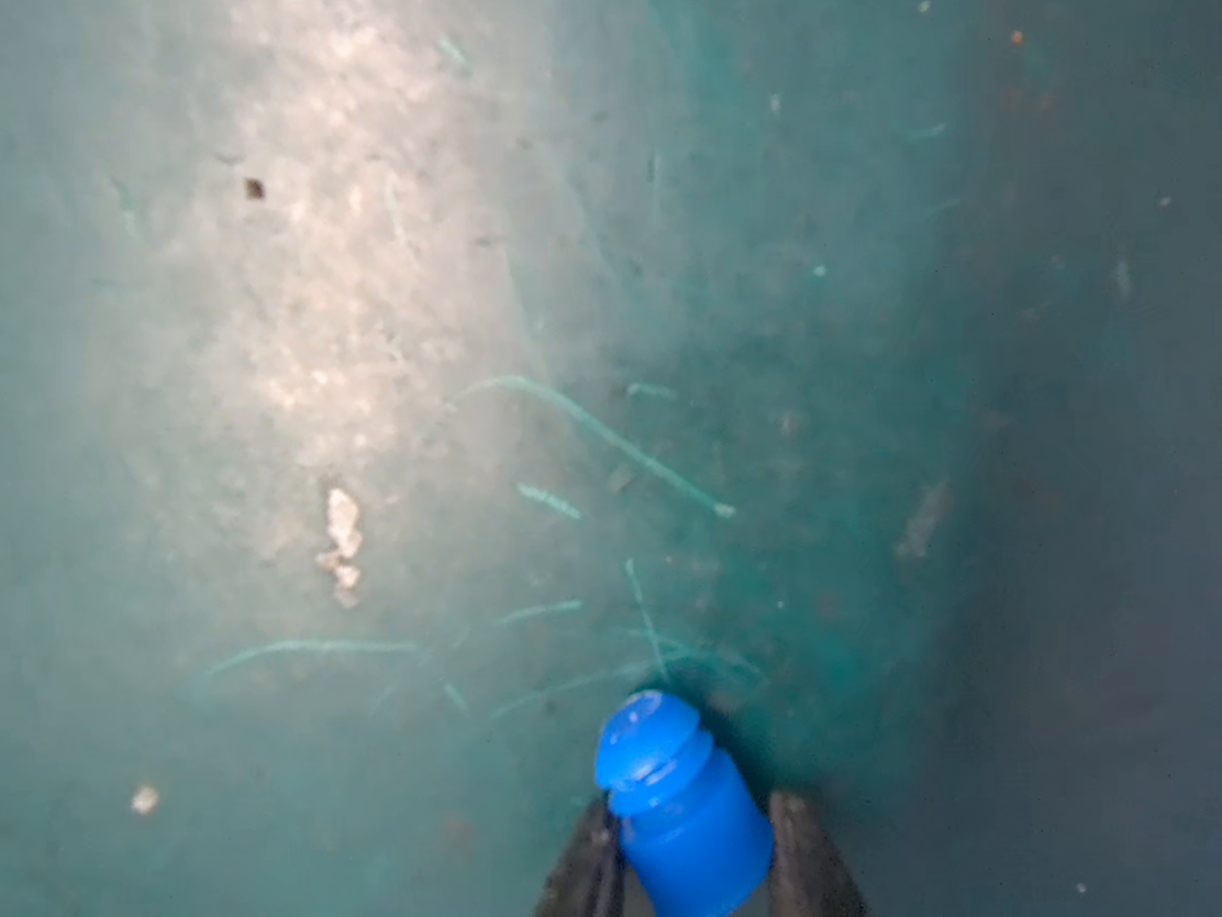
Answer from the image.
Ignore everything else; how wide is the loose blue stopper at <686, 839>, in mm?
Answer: 16 mm
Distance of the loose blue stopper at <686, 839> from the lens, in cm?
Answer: 8.5 cm
